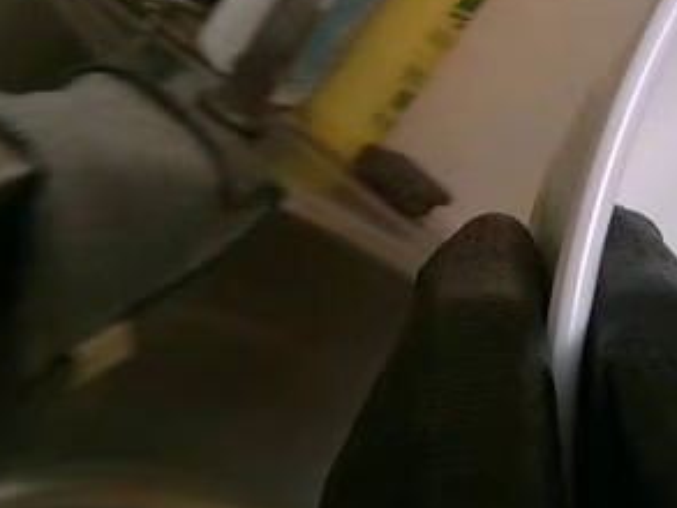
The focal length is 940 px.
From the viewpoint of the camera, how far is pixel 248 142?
1.566 feet

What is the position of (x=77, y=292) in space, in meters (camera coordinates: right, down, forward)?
(-0.089, 0.012, 0.339)

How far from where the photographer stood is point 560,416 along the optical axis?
0.070 meters

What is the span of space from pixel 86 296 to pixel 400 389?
0.293m

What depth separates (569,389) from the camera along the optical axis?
0.070 metres

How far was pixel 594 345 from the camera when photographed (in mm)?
68

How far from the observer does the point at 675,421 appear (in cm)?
6.0

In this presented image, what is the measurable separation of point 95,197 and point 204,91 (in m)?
0.175

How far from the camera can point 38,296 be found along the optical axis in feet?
1.046

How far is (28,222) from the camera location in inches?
11.77

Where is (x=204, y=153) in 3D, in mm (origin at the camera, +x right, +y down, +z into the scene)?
(-55, -43, 402)

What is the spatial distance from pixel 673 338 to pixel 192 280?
35.0cm

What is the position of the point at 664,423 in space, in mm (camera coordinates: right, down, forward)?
(21, 11, 60)

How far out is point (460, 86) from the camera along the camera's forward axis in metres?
0.565

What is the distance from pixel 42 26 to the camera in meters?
0.498

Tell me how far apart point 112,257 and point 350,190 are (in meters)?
0.183
